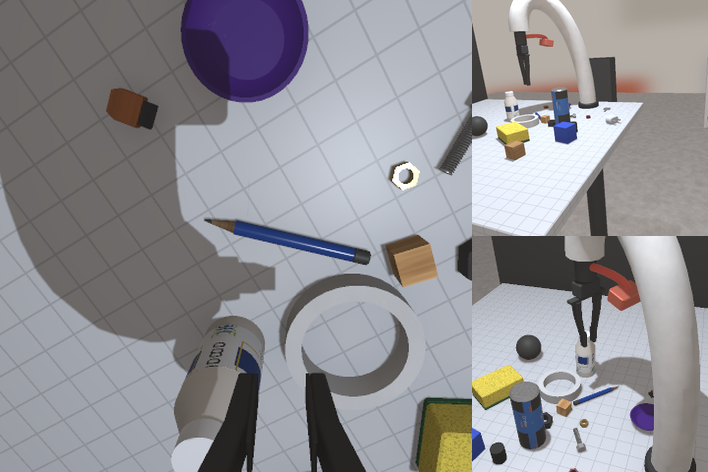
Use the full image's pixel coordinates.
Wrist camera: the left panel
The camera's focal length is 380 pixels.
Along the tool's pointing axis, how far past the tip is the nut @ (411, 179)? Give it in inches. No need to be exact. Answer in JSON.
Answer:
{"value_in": 5}
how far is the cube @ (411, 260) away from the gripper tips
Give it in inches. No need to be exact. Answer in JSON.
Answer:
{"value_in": 5}
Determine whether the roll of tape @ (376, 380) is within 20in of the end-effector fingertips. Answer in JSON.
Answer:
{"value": true}
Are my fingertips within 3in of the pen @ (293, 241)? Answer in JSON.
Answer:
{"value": false}
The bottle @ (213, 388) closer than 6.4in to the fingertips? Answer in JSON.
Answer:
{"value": true}
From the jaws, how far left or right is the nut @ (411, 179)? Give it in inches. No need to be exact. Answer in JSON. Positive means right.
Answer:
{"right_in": 3}
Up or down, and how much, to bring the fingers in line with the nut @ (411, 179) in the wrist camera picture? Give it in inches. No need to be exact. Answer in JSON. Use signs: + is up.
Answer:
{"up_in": 3}
